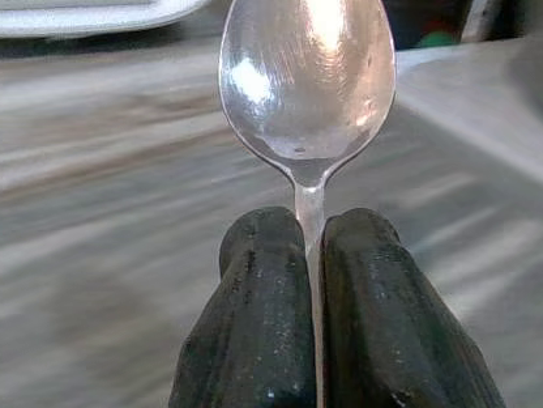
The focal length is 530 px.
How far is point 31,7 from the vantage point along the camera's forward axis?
35.9 cm

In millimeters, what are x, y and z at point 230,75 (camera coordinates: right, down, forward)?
(-10, -31, 127)

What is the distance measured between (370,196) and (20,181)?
156mm

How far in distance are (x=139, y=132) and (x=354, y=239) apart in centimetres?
21.8

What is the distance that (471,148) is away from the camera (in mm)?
308

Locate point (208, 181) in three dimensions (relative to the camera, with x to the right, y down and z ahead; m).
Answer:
(-0.029, -0.011, 0.240)

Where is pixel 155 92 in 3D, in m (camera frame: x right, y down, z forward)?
(-0.072, -0.070, 0.328)

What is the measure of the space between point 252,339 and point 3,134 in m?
0.253

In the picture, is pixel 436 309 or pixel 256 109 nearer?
pixel 436 309

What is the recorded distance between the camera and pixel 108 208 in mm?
218

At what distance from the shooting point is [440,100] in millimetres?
348

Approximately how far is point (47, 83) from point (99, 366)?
0.781 ft

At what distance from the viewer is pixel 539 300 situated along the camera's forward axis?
0.611 ft

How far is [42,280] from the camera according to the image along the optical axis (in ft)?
0.586

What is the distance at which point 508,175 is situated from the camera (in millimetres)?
286

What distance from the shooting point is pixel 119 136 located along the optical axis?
27.4 centimetres

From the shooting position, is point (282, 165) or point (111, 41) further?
point (111, 41)

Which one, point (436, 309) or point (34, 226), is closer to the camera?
point (436, 309)

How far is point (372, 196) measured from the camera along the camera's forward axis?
23.7cm

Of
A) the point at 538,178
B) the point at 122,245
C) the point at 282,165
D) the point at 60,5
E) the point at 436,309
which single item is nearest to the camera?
the point at 436,309

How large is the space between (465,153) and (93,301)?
0.229m

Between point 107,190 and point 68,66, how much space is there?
0.556ft

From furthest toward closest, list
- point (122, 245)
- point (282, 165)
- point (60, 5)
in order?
point (60, 5) → point (122, 245) → point (282, 165)
